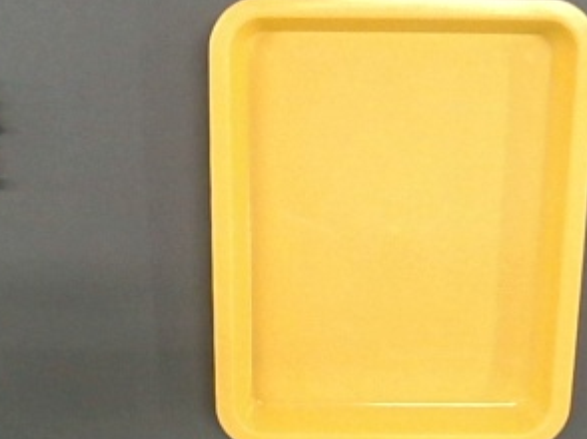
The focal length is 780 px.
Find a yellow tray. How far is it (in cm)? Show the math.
Pixel: (402, 138)
Edges: (214, 223), (584, 223)
Size in the image = 584 - 214 = 370 px
Actual size ≈ 26.2 cm
Depth = focal length · actual size / size in the image = 780 · 26.2 / 370 = 55.2 cm
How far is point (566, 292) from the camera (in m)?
0.560
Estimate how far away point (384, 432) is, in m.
0.590
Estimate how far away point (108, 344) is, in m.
0.600
